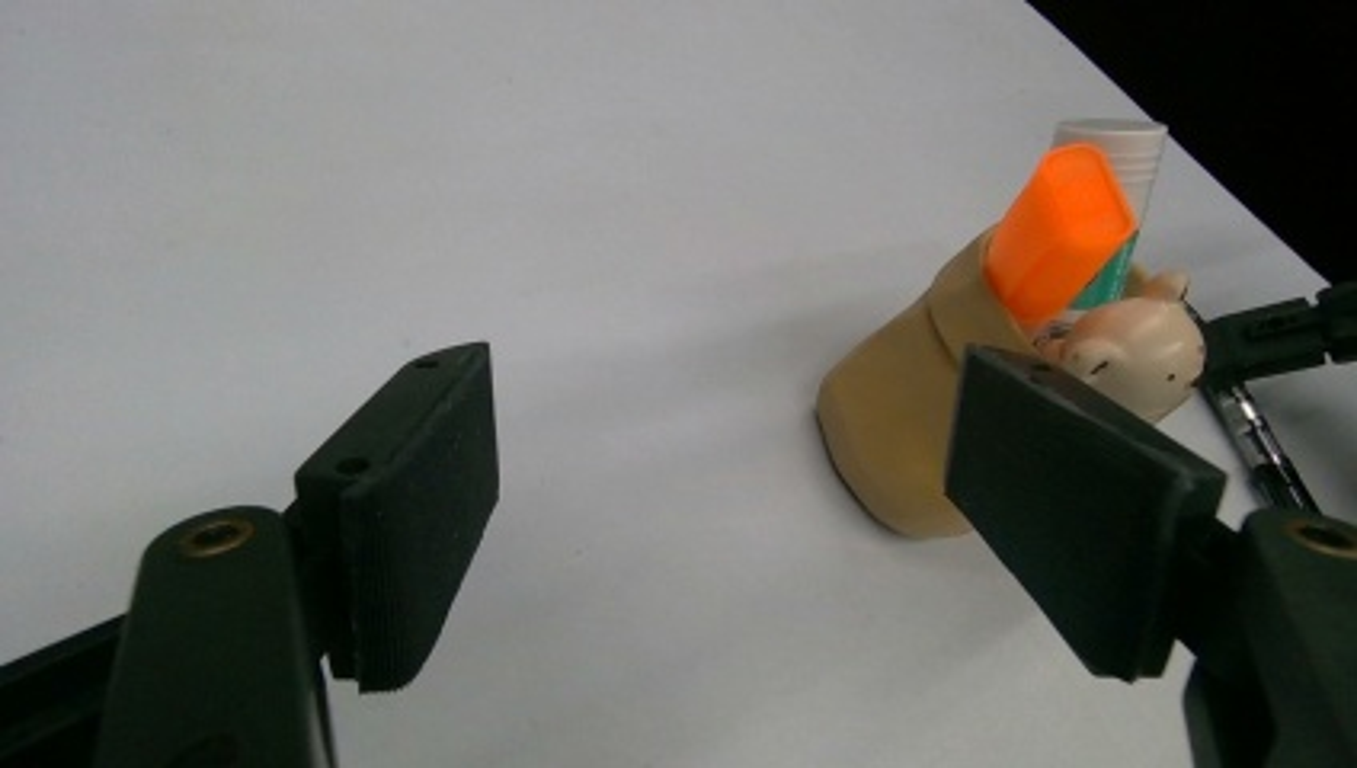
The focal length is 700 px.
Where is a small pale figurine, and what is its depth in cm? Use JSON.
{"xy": [1134, 347], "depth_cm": 14.6}
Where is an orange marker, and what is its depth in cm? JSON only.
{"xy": [1067, 225], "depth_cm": 14.2}
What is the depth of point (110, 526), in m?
0.152
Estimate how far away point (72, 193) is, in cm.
19.2
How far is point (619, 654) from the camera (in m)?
0.174
